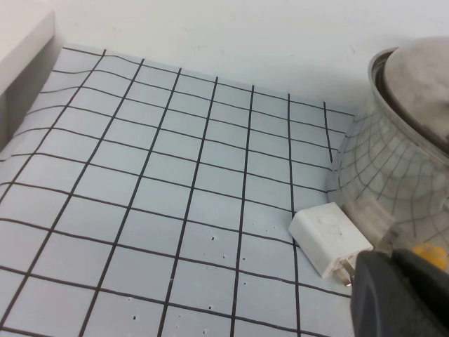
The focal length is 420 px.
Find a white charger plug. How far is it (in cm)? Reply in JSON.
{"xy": [331, 241], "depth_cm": 34.9}
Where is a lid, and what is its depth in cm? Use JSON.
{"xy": [417, 67], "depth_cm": 35.6}
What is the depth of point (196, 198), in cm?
38.8
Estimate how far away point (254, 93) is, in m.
0.557
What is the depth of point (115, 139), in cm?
42.7
